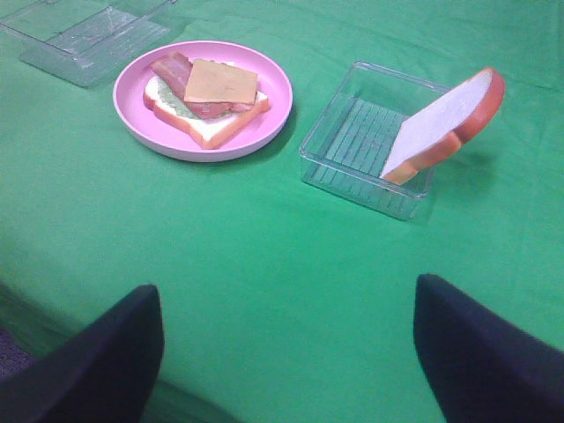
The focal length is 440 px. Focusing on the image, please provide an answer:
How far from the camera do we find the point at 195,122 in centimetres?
48.8

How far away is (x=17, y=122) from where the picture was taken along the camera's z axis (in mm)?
494

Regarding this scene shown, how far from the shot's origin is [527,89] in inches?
25.02

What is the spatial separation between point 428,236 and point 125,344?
394 mm

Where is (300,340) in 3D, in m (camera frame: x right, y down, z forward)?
(0.015, 0.119, 0.362)

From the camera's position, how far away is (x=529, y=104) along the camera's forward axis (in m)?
0.611

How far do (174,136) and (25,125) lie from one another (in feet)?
0.540

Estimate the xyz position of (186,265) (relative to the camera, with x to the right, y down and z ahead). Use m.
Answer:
(-0.086, 0.064, 0.398)

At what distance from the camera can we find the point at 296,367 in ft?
1.142

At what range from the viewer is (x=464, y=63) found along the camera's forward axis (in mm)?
665

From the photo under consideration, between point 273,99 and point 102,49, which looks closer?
point 273,99

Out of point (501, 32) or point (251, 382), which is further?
point (501, 32)

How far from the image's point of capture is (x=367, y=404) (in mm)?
335

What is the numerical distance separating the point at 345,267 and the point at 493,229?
0.556ft

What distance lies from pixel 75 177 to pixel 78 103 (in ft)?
0.393

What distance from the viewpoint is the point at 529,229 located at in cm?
46.2

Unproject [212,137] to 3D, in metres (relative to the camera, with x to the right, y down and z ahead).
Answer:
(-0.075, -0.063, 0.480)

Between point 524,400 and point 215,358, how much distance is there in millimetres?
306

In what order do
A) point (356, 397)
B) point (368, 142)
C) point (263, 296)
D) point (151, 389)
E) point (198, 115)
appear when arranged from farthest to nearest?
point (368, 142), point (198, 115), point (263, 296), point (356, 397), point (151, 389)

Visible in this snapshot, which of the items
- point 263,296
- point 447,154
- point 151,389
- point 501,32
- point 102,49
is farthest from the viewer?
point 501,32

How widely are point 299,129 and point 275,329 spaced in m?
0.252

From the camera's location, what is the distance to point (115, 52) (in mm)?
596

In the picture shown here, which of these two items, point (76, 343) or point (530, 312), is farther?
point (530, 312)
